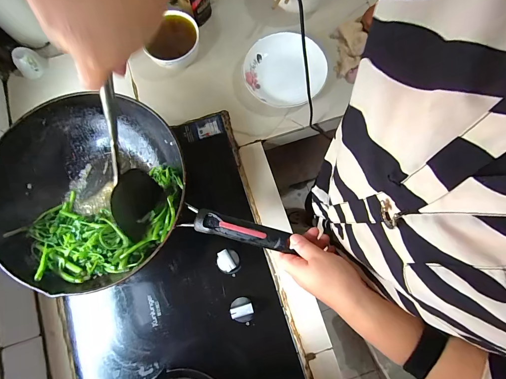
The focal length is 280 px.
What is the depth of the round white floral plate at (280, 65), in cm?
61.1
